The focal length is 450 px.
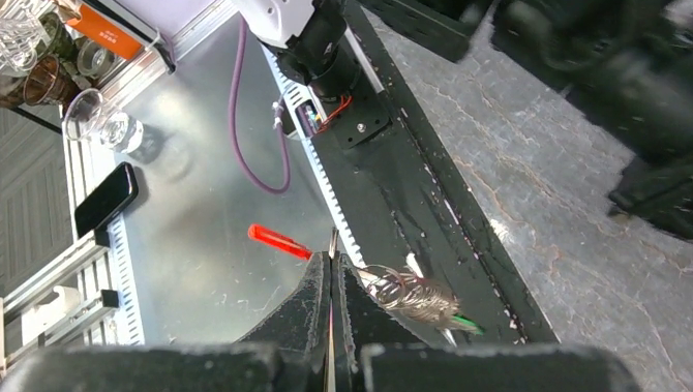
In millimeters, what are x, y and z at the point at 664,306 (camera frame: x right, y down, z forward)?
(269, 94, 376)

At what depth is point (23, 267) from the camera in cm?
222.3

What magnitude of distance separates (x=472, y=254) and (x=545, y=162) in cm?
11.9

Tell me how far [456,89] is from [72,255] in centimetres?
64.7

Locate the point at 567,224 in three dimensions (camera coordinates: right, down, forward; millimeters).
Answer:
(211, 28, 429)

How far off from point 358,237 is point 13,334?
667mm

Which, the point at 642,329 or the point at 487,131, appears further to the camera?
the point at 487,131

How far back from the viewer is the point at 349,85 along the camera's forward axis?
0.568 m

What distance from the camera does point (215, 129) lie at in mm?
683

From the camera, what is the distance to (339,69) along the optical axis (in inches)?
21.31

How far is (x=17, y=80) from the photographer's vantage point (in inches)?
52.39

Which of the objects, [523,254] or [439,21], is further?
[523,254]

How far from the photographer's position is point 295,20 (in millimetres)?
453

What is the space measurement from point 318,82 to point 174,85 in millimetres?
348

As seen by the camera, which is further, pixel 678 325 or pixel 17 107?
pixel 17 107

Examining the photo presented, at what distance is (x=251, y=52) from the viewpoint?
697mm

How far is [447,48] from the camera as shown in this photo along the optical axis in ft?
0.787
